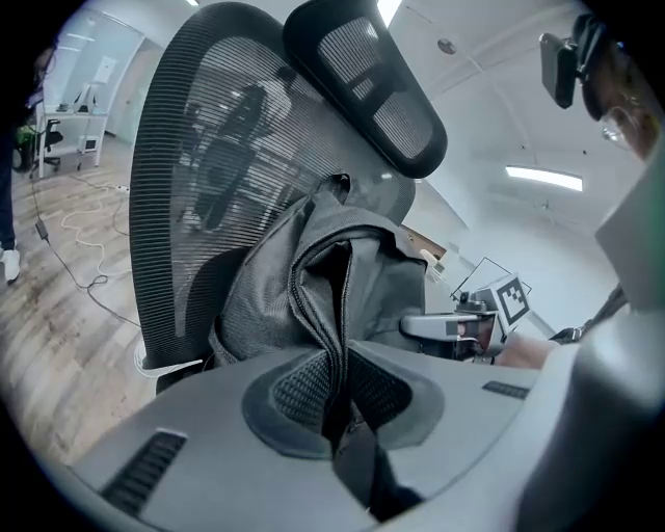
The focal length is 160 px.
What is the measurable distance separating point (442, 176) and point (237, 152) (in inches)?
139.56

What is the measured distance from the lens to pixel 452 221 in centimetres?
332.7

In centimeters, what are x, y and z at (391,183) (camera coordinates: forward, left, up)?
(30.9, -12.6, 17.7)

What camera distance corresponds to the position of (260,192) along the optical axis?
16.6 centimetres

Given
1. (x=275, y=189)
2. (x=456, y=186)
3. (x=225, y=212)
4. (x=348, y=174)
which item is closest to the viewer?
(x=225, y=212)

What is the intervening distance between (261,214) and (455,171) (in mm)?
3761

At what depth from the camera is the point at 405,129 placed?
8.77 inches

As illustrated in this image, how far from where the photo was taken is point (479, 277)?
2397mm

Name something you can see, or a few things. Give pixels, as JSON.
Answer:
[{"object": "dark grey fabric bag", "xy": [282, 281]}, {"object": "black mesh office chair", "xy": [198, 156]}]

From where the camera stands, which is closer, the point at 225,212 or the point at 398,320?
the point at 225,212

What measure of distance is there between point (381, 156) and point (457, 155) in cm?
356.3

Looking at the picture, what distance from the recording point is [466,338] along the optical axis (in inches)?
6.23

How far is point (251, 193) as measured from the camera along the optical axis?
16.0 cm

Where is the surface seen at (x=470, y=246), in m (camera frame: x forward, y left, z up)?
(2.859, -3.068, 0.393)

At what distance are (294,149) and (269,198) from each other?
0.232ft

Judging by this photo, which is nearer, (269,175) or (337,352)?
(337,352)

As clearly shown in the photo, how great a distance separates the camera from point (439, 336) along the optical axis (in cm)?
16.9

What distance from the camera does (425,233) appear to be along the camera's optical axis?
12.688 feet
